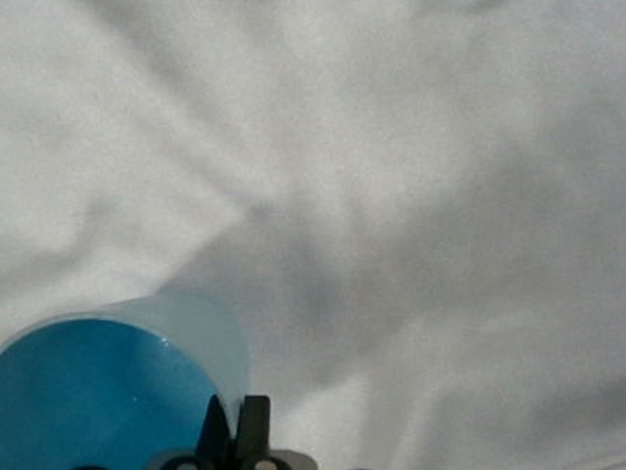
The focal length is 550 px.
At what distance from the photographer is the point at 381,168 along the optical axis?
0.224 metres

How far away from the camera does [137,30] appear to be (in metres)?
0.214

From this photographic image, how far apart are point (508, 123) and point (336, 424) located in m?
0.141

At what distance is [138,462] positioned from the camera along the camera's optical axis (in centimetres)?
17.9

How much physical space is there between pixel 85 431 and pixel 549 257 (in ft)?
0.614

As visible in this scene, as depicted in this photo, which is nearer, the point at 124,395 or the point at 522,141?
the point at 124,395

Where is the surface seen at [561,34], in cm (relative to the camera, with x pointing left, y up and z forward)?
(-9.8, 8.0, 22.3)

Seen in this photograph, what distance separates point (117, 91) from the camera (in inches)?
8.49

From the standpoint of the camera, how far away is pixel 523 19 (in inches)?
8.74

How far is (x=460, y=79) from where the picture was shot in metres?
0.223

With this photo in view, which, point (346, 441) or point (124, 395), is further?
point (346, 441)

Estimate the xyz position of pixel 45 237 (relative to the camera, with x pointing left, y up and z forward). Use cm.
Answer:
(11.2, -0.1, 22.1)

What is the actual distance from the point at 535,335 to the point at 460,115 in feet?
0.311

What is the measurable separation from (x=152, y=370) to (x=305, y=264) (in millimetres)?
73

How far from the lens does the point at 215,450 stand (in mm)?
128

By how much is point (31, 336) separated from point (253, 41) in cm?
13.9

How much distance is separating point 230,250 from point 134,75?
0.081m

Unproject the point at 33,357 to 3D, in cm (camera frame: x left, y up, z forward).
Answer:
(8.2, -3.6, 15.4)

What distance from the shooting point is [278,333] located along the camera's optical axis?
22.7 cm

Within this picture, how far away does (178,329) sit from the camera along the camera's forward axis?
14.6 centimetres

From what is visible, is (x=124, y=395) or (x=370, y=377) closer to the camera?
(x=124, y=395)
